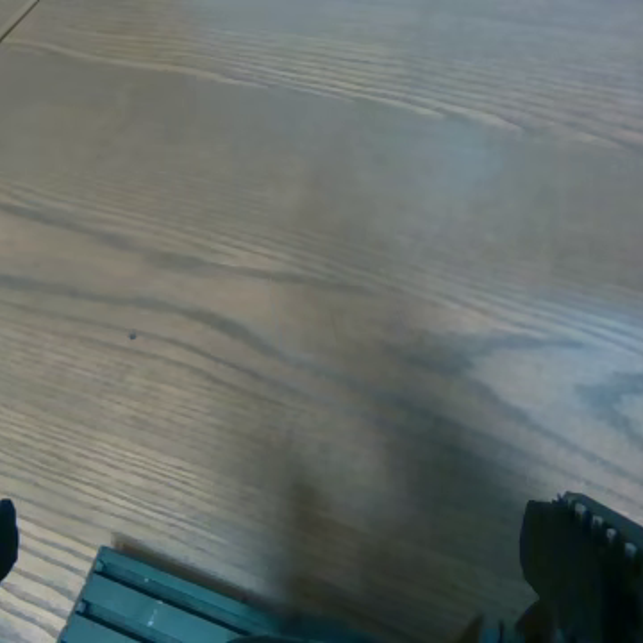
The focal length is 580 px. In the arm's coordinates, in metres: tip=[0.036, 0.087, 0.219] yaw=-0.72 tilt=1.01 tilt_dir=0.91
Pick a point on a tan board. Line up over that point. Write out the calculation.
Tan board: at (265, 320)
Going straight down, the gripper lands at: (309, 626)
Offset right in the picture ≈ -0.026 m
Offset up in the picture ≈ 0.184 m
Picture right, in the arm's axes = (cos(yaw), sin(yaw)) = (cos(-0.72), sin(-0.72)) = (0.752, -0.659)
Picture up, in the arm's axes = (-sin(yaw), cos(yaw)) = (0.659, 0.752)
Move = offset right × picture right + offset up × picture up = -0.026 × (0.752, -0.659) + 0.184 × (0.659, 0.752) = (0.102, 0.156) m
New position = tip + move = (0.036, 0.087) + (0.102, 0.156) = (0.138, 0.243) m
Distance to move = √(0.102² + 0.156²) = 0.186 m
Lined up already (within 0.02 m)? 0.186 ≥ 0.02, so no
